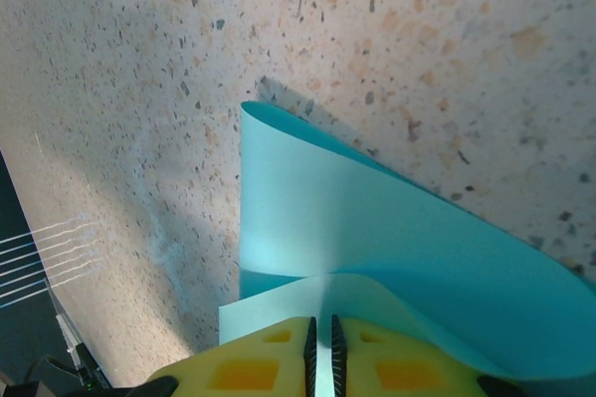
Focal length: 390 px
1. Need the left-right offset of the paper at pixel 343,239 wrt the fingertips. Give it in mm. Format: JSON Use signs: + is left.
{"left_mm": -4}
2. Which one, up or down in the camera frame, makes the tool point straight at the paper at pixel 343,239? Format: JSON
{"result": "up"}
